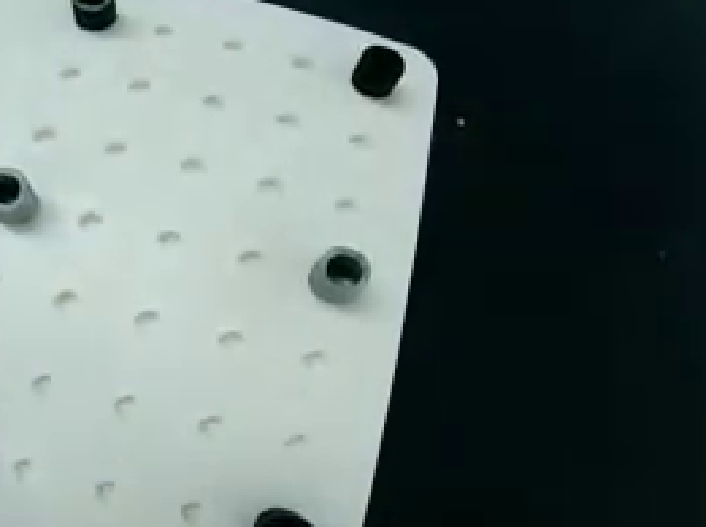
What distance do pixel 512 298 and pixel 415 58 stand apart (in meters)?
0.08

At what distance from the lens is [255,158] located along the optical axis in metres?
0.14

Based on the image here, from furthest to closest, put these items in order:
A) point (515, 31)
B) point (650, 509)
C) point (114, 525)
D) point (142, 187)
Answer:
point (515, 31)
point (650, 509)
point (142, 187)
point (114, 525)

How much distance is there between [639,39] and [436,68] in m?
0.12

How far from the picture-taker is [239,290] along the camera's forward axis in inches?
5.16

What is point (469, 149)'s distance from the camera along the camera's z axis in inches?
6.74

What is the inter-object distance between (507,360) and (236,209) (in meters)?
0.08

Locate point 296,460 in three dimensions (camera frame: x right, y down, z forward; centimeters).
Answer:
(-1.3, 4.5, 12.4)

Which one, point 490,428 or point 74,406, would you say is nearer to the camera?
point 74,406

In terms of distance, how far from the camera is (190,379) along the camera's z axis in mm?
122

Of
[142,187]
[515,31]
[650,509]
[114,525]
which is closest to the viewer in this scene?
[114,525]

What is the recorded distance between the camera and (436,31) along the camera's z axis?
7.18 inches

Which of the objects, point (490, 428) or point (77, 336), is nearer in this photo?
point (77, 336)

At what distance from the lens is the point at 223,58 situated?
147 mm

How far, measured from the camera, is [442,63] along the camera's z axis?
0.18 metres

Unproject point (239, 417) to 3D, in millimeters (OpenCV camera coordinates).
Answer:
(-25, 35, 123)

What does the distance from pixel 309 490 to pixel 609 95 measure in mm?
181

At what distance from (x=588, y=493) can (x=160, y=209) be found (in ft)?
0.48

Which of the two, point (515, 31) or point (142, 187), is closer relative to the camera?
point (142, 187)

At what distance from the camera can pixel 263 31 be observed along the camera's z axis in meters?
0.15

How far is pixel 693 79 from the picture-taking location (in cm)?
22.9

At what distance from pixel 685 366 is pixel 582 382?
0.05m

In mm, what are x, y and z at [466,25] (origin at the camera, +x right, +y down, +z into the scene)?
(41, -85, 188)
